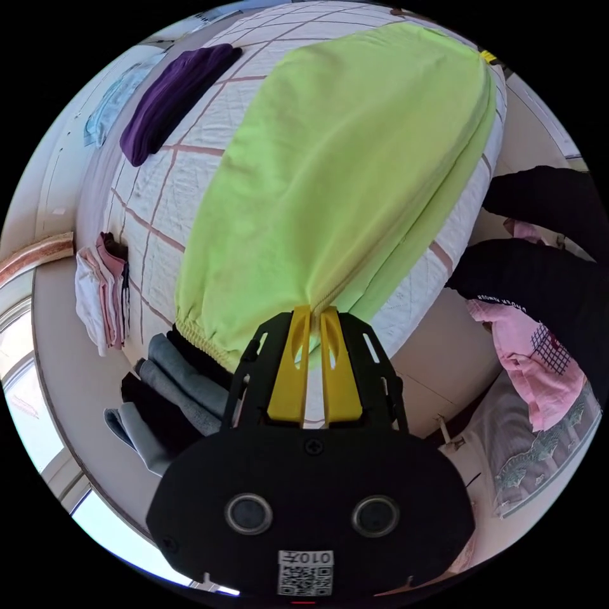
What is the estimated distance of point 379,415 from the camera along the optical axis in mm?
60

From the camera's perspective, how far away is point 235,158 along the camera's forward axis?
0.13 meters

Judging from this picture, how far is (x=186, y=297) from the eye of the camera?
0.656ft

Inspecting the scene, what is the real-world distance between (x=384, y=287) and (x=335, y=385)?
10.1cm

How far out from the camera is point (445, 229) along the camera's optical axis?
115 mm

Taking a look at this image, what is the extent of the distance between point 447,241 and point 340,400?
152 millimetres

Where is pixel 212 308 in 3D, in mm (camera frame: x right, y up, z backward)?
(-115, 3, -198)

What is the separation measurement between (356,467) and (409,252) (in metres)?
0.15

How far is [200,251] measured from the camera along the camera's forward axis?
0.575 ft

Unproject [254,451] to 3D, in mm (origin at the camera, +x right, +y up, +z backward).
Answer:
(-16, -44, -45)

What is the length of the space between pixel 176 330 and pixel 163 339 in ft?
0.09

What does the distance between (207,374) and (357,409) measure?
0.824 ft

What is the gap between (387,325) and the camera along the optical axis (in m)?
0.15

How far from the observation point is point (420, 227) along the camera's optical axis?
0.387 ft

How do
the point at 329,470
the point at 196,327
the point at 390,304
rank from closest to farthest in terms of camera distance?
the point at 329,470
the point at 390,304
the point at 196,327

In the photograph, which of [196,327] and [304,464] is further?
[196,327]

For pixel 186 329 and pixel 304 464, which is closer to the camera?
pixel 304 464

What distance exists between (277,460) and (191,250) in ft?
0.71

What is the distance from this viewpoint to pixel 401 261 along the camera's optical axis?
0.13 metres

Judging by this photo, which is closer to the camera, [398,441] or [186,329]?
[398,441]

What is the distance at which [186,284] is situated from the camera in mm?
193

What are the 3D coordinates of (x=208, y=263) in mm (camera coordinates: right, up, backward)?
(-112, 54, -181)

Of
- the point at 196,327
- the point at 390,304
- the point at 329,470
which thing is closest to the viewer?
the point at 329,470
